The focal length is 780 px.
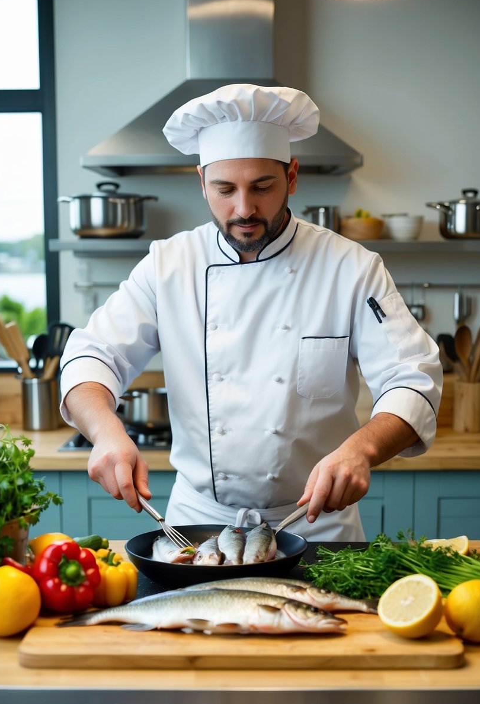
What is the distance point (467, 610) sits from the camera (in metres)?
1.12

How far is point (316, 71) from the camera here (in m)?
3.26

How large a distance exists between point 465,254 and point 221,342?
1.87m

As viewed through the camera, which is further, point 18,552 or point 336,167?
point 336,167

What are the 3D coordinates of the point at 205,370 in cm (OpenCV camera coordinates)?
(-8, 4, 185)

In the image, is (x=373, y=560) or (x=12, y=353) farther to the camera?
(x=12, y=353)

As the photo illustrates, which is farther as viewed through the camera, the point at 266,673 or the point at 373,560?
the point at 373,560

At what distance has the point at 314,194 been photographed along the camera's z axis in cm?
335

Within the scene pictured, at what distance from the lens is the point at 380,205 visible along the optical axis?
3.35m

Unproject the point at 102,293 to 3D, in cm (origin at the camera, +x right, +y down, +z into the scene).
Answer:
(-59, -26, 337)

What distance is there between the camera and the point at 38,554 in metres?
1.28

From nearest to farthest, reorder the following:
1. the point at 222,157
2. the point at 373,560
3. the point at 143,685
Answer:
the point at 143,685
the point at 373,560
the point at 222,157

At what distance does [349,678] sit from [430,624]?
14 centimetres

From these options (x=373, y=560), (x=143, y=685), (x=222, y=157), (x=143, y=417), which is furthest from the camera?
(x=143, y=417)

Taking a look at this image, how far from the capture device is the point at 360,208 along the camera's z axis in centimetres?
333

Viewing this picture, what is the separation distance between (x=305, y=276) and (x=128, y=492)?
2.46 feet

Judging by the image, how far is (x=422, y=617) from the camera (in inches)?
42.6

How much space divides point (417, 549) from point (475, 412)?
6.16 feet

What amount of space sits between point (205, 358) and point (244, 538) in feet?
1.94

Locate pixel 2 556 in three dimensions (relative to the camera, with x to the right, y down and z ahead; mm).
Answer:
(-378, 324, 1239)

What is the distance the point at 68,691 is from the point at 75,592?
0.21m

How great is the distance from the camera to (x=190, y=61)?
9.84 feet

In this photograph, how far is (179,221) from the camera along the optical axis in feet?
11.0
